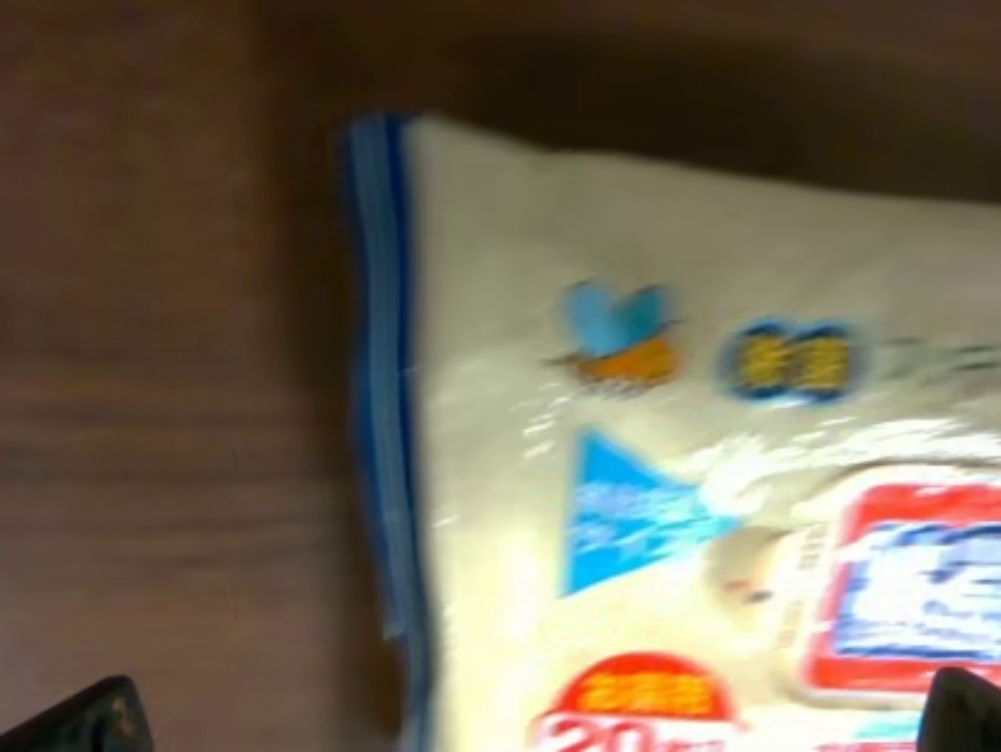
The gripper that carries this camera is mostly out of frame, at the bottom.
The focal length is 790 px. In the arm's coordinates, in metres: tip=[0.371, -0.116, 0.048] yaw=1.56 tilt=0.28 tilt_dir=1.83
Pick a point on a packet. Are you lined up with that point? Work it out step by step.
Packet: pixel (810, 445)
Spot straight below the gripper: (485, 595)
Error right in the image ≈ 0.050 m
Error up in the image ≈ 0.023 m
Image right, in the arm's axes = (cos(yaw), sin(yaw)) = (cos(1.56), sin(1.56)) = (0.011, 1.000)
Image up, in the arm's axes = (-sin(yaw), cos(yaw)) = (-1.000, 0.011)
Move = error right * image right + error up * image up = 0.050 * (0.011, 1.000) + 0.023 * (-1.000, 0.011) = (-0.022, 0.050) m
Target = tip + move = (0.371, -0.116) + (-0.022, 0.050) = (0.349, -0.066) m
Length of the move = sqrt((-0.022)^2 + 0.050^2) = 0.055 m
Lined up (within 0.02 m)? 0.055 >= 0.02, so no
